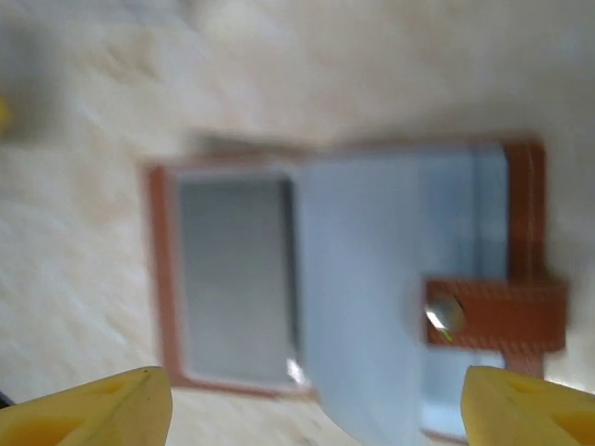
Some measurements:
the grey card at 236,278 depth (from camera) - 0.181 m
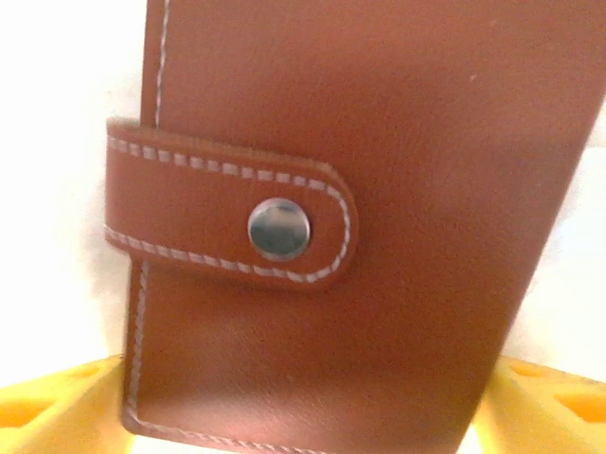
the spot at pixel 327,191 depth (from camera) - 0.060 m
